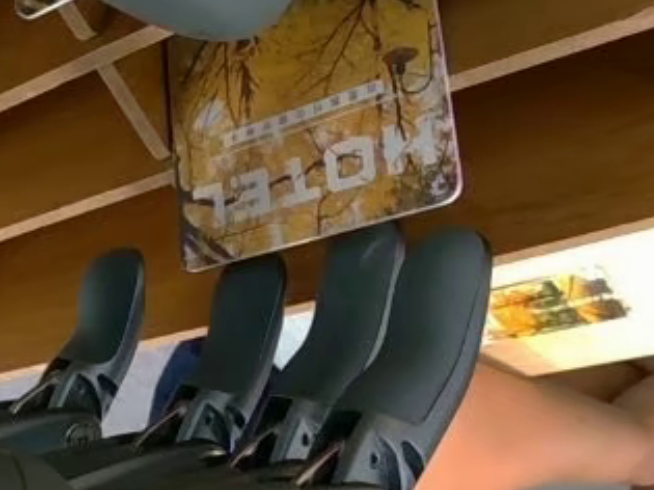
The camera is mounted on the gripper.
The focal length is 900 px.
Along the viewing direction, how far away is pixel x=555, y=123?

15.8 cm

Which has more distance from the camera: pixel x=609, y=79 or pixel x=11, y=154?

Pixel x=11, y=154

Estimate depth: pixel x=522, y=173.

15.7 cm

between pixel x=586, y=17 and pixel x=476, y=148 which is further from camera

Pixel x=476, y=148

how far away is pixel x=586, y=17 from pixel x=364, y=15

3.6 cm

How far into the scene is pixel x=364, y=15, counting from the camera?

14.7 cm

